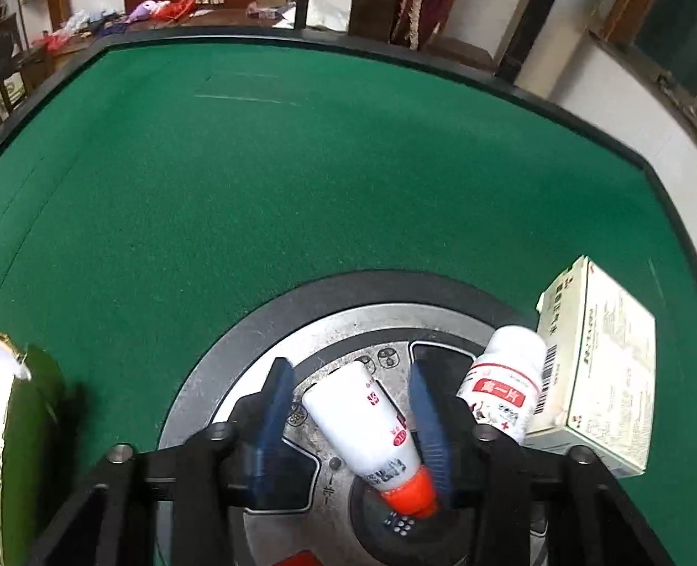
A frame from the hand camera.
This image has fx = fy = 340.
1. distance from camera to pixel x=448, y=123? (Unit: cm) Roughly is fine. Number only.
27
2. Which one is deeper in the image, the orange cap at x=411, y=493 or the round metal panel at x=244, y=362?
round metal panel
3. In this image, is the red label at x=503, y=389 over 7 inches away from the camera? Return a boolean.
false
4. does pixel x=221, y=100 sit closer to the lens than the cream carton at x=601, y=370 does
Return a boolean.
false
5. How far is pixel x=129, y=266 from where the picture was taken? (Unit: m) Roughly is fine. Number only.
0.16
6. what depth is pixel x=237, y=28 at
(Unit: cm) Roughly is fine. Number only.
32
